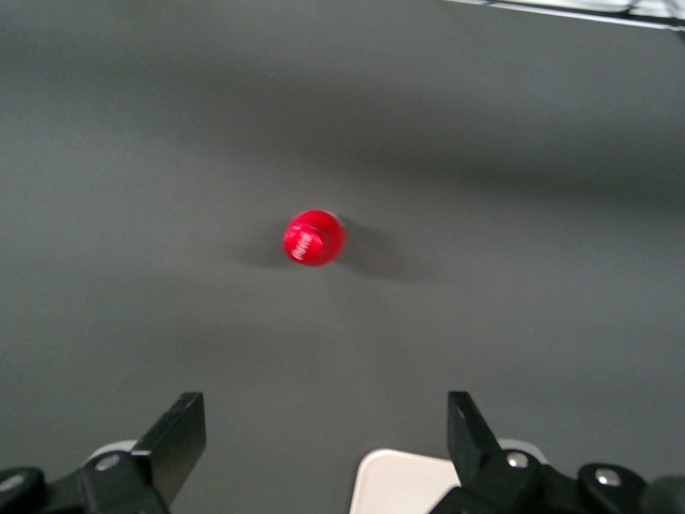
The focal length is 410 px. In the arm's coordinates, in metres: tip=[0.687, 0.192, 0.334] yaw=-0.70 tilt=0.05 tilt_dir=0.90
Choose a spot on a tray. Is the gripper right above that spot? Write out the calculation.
Tray: at (401, 481)
Spot straight below the gripper: (341, 280)
Error right in the image ~ 0.068 m
Error up in the image ~ -0.254 m
Image right, in the arm's axes = (cos(yaw), sin(yaw)) = (cos(-0.70), sin(-0.70)) = (0.765, -0.644)
Image up, in the arm's axes = (-sin(yaw), cos(yaw)) = (0.644, 0.765)
Move = error right * image right + error up * image up = 0.068 * (0.765, -0.644) + (-0.254) * (0.644, 0.765) = (-0.112, -0.238) m
New position = tip + move = (0.687, 0.192) + (-0.112, -0.238) = (0.575, -0.046) m
Length of the move = sqrt((-0.112)**2 + (-0.238)**2) = 0.263 m
Lined up (within 0.02 m)? 0.263 >= 0.02, so no
